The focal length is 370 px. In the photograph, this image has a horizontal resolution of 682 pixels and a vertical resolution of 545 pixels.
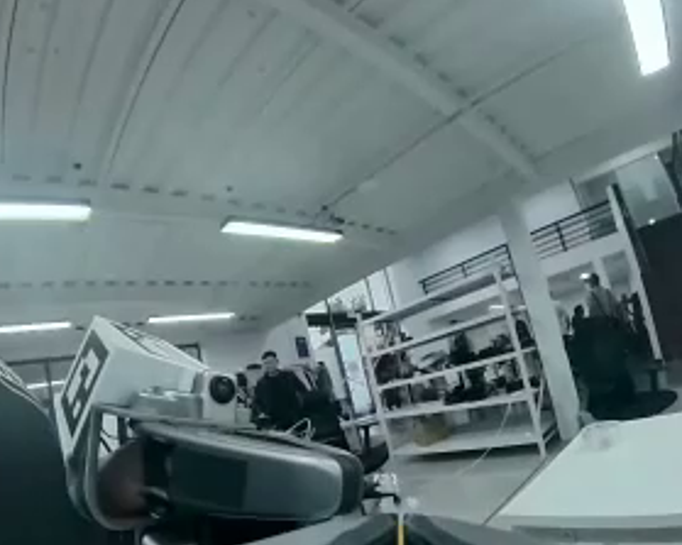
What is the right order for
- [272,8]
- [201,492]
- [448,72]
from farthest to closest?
[448,72]
[272,8]
[201,492]

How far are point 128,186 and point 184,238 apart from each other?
0.653m

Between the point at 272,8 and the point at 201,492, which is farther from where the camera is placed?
the point at 272,8

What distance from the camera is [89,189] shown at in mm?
1683

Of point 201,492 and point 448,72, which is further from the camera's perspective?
point 448,72

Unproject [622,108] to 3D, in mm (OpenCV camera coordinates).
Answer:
(1654, -1081, 1794)

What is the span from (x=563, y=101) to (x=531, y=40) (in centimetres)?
57.7

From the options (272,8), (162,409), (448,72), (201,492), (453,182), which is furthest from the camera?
(453,182)

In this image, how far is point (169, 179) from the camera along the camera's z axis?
6.071ft

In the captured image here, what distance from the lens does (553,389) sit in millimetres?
2101

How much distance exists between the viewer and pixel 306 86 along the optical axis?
1480 mm

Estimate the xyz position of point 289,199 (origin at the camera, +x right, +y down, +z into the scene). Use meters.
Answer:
(-0.319, -0.452, 2.303)

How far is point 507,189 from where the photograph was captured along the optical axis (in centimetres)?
245.6

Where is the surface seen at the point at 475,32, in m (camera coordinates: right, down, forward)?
(0.490, -0.973, 1.298)

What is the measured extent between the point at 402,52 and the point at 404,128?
518mm

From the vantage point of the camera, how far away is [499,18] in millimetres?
1229

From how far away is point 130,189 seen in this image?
1.820m

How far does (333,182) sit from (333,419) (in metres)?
1.436

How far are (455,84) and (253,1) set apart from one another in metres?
0.948

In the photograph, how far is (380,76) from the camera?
1.486 m

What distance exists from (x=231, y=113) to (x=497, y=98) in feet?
4.132

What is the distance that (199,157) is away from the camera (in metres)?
1.753

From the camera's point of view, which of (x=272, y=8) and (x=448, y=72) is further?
(x=448, y=72)
